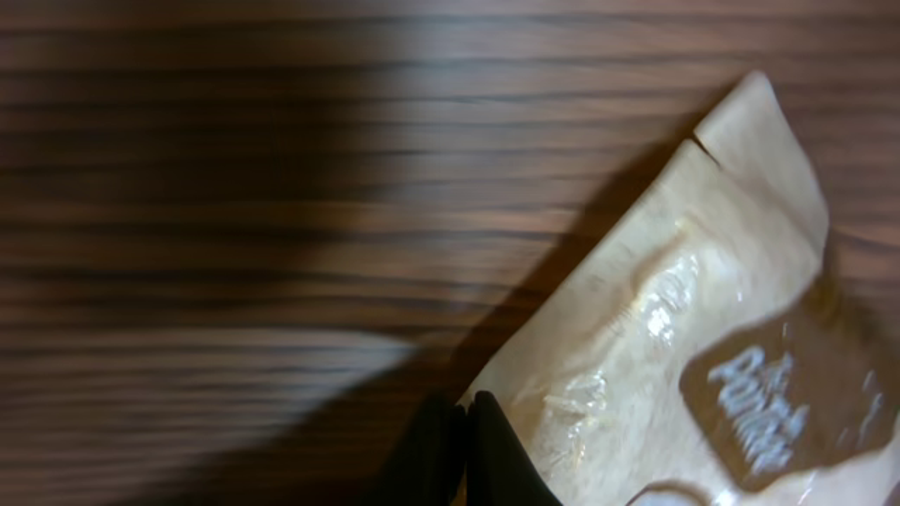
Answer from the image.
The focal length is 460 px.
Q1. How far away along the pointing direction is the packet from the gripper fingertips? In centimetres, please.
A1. 2.5 cm

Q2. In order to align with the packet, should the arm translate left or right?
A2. right

